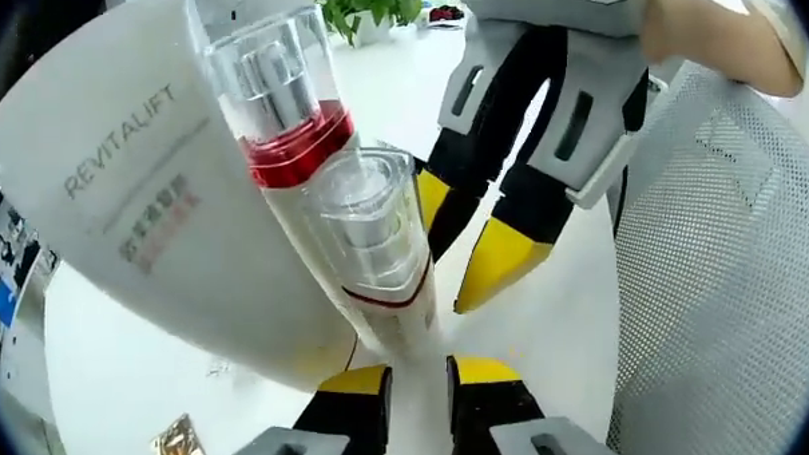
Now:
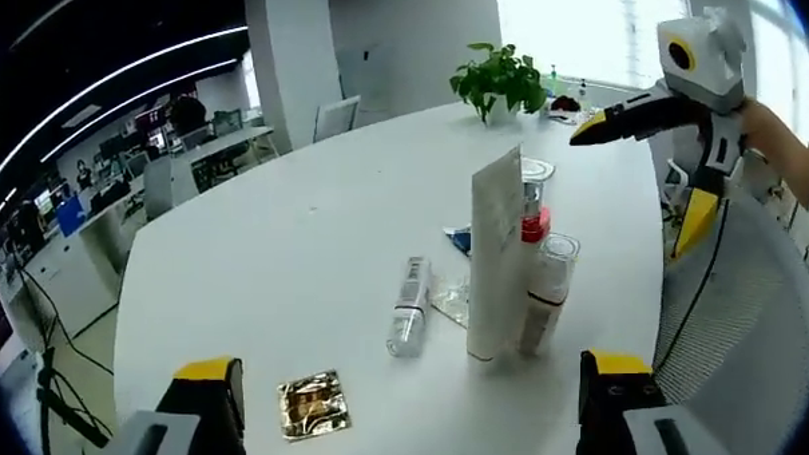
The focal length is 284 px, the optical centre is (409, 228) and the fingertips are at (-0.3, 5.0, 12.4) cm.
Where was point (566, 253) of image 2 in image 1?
[373, 200]
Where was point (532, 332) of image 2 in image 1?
[388, 338]
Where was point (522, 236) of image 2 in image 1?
[257, 176]
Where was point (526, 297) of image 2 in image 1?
[343, 293]
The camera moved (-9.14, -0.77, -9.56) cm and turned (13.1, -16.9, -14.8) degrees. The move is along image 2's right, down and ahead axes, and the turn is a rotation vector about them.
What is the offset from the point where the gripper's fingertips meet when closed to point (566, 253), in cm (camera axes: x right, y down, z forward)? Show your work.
Match in image 1: (373, 200)
Lens distortion: too large to triangulate
Depth ≈ 16.5 cm
Right of the camera ≈ 10.3 cm
Down from the camera ≈ 1.7 cm
From the fingertips = (right, down, depth) − fingertips = (10.3, 1.7, 16.5) − (-0.3, 5.0, 12.4) = (10.6, -3.3, 4.1) cm
Between the fingers? no
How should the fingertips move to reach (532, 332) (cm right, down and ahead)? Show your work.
Match in image 1: (388, 338)
Lens distortion: too large to triangulate
Depth ≈ 20.2 cm
Right of the camera ≈ 10.0 cm
Down from the camera ≈ 8.4 cm
From the fingertips = (right, down, depth) − fingertips = (10.0, 8.4, 20.2) − (-0.3, 5.0, 12.4) = (10.3, 3.4, 7.8) cm
Between the fingers? no
